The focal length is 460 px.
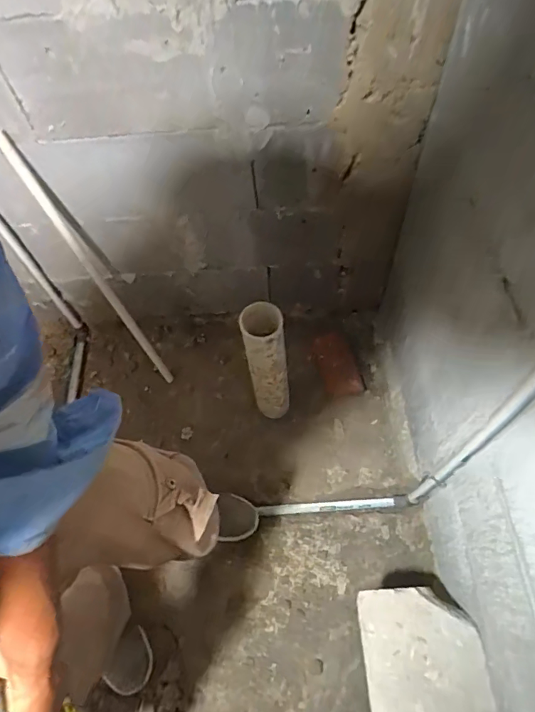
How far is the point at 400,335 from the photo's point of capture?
4.201ft

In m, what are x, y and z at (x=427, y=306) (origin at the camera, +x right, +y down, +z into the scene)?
(0.415, -0.128, 1.191)

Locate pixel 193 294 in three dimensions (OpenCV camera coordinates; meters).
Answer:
(-0.211, -0.177, 1.317)

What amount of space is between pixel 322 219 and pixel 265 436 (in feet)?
1.99

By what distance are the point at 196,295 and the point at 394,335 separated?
0.58 m

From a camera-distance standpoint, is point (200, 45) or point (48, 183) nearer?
point (200, 45)

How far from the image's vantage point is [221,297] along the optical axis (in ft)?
4.43

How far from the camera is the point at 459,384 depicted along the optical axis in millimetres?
1144

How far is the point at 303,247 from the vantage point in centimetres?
112.8

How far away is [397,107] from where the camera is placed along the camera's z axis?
0.84 m

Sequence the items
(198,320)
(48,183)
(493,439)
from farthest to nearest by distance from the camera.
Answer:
(198,320)
(48,183)
(493,439)

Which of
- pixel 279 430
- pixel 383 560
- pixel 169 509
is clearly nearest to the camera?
pixel 169 509

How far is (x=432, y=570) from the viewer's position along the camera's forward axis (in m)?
1.07

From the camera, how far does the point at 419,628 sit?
0.82 metres

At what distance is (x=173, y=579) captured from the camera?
1.10m

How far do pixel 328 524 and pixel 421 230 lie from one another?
0.76 m

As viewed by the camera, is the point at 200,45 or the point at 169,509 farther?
the point at 200,45

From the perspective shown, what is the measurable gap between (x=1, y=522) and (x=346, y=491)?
3.223 feet

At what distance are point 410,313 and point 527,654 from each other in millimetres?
790

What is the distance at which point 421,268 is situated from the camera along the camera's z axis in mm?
1140

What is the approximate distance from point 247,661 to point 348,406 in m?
0.67

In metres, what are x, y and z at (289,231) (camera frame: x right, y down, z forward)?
(0.052, -0.299, 1.100)

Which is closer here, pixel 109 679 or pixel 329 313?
pixel 109 679
